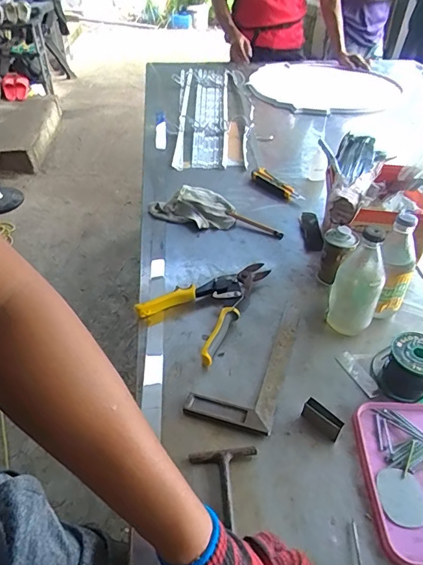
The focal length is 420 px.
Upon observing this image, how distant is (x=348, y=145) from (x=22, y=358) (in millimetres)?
762

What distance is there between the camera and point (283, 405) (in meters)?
0.554

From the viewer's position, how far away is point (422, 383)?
0.554m

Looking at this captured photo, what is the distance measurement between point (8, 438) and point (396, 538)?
1.227 m

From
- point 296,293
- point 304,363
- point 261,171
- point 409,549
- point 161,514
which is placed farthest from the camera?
point 261,171

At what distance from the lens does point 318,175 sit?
3.439 feet

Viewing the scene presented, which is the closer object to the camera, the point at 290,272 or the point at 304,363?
the point at 304,363

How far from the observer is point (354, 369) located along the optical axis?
60.3cm

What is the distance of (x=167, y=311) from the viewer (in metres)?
0.693

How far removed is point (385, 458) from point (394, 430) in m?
0.043

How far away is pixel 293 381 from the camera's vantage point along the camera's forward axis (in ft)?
1.912

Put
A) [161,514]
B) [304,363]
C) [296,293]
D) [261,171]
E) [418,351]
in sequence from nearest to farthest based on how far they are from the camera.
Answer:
[161,514], [418,351], [304,363], [296,293], [261,171]

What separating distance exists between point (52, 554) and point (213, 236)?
1.935ft

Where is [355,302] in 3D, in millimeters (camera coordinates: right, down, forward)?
(211, 29, 621)

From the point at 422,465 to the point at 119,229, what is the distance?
1.940 m

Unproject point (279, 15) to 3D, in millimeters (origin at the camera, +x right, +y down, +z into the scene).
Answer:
(280, -1093, 1733)

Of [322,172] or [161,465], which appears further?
[322,172]

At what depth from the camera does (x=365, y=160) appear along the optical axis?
2.672ft

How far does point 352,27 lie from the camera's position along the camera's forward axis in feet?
6.918

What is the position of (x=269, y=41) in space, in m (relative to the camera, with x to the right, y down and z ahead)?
(0.257, -1.065, 1.875)

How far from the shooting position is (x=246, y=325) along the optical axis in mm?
667

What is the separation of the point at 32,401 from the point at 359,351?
18.84 inches

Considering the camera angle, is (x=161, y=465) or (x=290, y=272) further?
(x=290, y=272)
